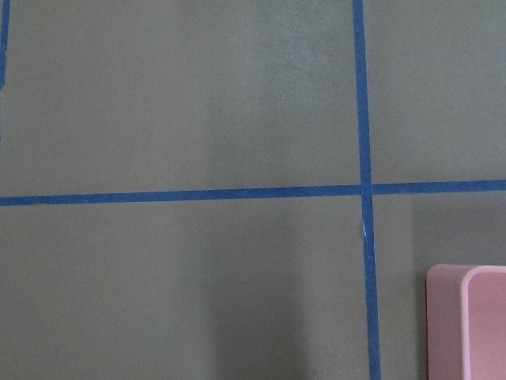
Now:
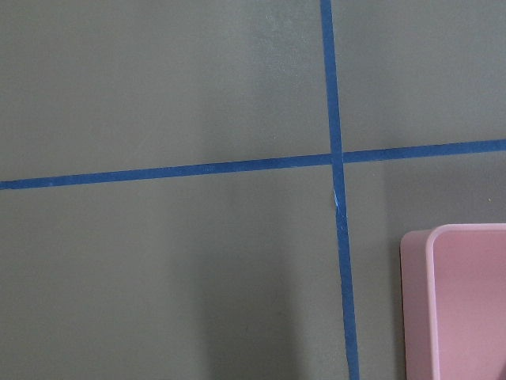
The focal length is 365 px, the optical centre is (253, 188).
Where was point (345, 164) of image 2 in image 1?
[374, 195]
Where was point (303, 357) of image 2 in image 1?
out of view
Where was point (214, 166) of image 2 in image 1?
[246, 191]
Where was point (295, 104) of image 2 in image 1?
[327, 135]
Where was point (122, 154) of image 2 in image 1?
[156, 176]
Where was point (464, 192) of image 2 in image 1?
[490, 228]
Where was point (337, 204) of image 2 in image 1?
[366, 234]
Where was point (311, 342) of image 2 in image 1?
[335, 368]
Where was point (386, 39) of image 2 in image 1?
[417, 77]
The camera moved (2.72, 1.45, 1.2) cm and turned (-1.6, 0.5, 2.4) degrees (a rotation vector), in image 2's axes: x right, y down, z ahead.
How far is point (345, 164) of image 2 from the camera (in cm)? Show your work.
In image 1: (374, 195)
Lens distortion: small
With the camera's turn undone = (374, 195) rotated by (1.6, -0.5, -2.4) degrees = (370, 180)
Disparity in x = 370 - 345 = 25 px
Pixels from centre = 370 - 253 = 117 px
Depth = (focal length · move right - pixels from centre · move ahead) / disparity = (365 · 2.72 - 117 · 1.2) / 25 = (992.8 - 140.4) / 25 = 852.4 / 25 = 34.1 cm
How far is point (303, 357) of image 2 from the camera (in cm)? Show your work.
In image 1: out of view, so can't triangulate
Depth ≈ 33.3 cm
